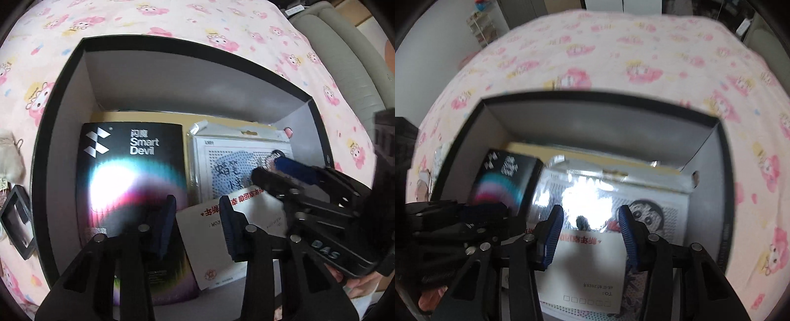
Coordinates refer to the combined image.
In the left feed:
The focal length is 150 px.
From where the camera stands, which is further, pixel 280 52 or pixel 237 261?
pixel 280 52

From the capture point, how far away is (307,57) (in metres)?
0.362

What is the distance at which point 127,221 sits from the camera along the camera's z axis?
0.362ft

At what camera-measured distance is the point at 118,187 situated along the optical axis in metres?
0.115

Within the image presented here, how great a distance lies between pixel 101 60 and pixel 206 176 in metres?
0.149

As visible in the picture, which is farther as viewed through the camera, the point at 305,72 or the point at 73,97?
the point at 305,72

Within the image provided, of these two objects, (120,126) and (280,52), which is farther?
(280,52)

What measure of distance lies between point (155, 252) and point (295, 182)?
113 mm

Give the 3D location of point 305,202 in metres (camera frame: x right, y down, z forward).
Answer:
(0.076, 0.028, 0.083)

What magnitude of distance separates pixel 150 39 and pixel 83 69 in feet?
0.205

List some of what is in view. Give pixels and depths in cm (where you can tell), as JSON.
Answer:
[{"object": "grey sofa", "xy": [351, 56]}, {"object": "black Smart Devil package", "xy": [128, 178], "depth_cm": 11.9}, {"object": "cartoon bead-kit packet", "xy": [237, 158], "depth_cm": 16.6}, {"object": "black frame-like case", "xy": [17, 222]}, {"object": "black-rimmed box", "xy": [74, 56]}, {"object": "fluffy beige pouch", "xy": [10, 158]}]

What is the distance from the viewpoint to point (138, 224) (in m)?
0.113

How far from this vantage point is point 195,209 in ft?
0.440

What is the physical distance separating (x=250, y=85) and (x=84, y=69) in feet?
0.572

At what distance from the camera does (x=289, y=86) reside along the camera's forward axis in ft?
0.500

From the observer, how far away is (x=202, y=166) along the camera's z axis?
149mm

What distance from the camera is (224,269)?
0.127m

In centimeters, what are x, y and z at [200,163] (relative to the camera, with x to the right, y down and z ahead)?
(0.4, 0.2, 14.9)
